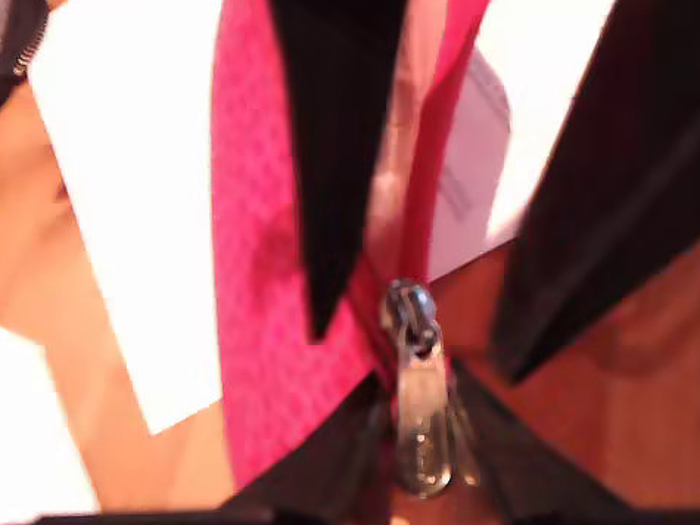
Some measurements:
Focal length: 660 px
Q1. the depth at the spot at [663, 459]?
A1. About 20.5 cm.

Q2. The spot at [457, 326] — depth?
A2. About 23.4 cm.

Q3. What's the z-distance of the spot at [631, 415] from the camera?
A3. About 21.1 cm.

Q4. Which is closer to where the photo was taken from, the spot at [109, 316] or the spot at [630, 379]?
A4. The spot at [630, 379].

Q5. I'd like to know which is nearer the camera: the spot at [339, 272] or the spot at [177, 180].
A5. The spot at [339, 272].

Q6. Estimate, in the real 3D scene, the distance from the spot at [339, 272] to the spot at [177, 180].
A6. About 21.2 cm.

